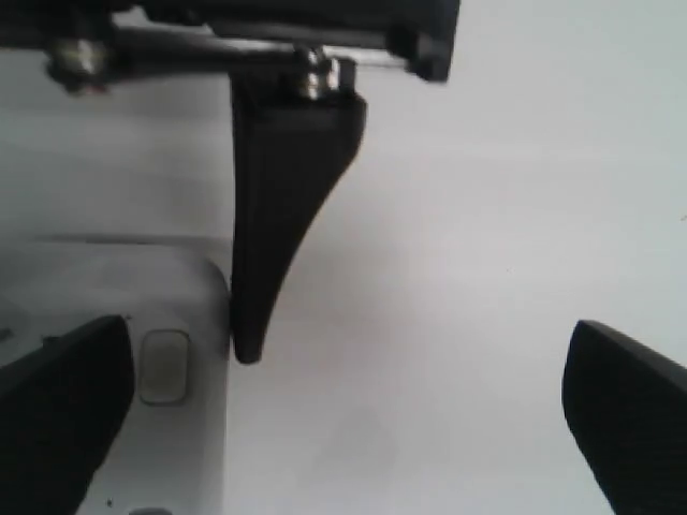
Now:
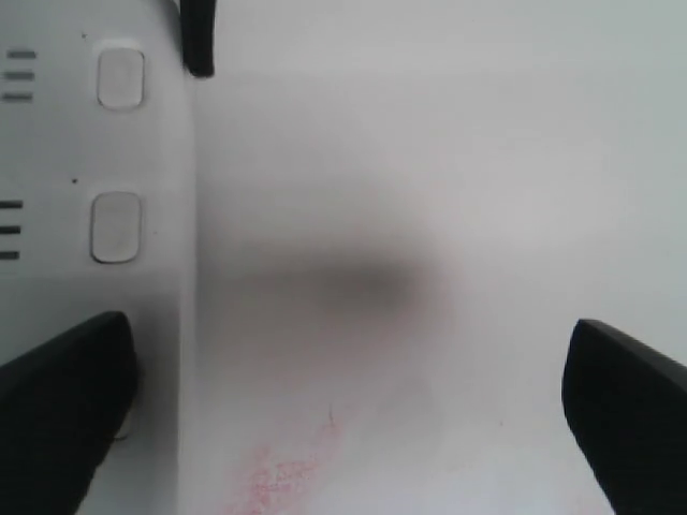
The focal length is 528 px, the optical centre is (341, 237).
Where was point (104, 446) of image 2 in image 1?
on the gripper
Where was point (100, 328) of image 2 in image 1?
on the gripper
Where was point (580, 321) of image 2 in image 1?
on the gripper
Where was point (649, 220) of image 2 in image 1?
out of view
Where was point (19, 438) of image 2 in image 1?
on the gripper
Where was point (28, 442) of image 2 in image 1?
on the gripper
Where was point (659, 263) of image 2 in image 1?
out of view
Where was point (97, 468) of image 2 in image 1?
on the gripper
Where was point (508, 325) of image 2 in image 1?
out of view
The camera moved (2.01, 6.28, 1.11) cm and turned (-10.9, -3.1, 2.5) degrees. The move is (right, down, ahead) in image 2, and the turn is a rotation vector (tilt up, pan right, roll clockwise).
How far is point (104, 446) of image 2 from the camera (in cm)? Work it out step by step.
Same point in image 1: it moves with the camera, so can't triangulate
Depth ≈ 11.0 cm
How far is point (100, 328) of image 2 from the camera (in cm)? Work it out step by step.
Same point in image 1: it moves with the camera, so can't triangulate
Depth ≈ 10.8 cm
